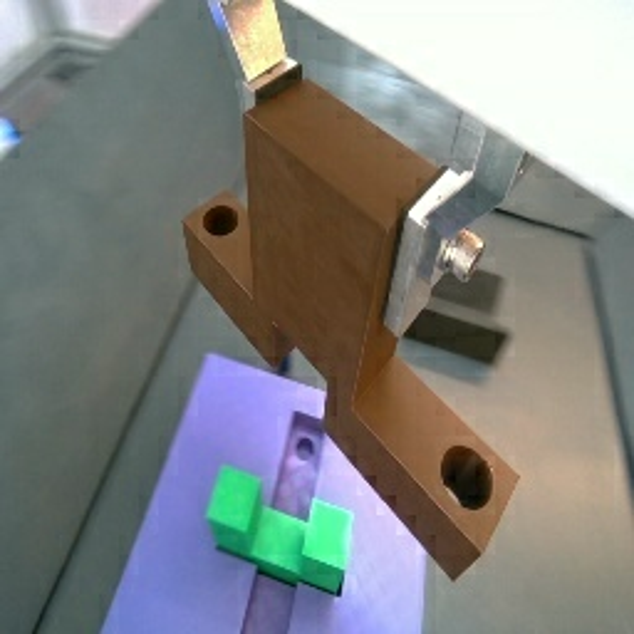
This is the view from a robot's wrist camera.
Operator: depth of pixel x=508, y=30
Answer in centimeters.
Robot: roughly 6.0 cm
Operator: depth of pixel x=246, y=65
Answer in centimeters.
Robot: roughly 13.8 cm
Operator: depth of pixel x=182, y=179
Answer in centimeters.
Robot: roughly 51.8 cm
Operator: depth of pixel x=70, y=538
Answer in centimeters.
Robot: roughly 34.8 cm
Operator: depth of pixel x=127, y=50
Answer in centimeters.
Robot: roughly 48.4 cm
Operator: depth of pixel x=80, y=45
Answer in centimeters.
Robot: roughly 85.7 cm
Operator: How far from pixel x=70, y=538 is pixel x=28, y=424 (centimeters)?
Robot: roughly 8.6 cm
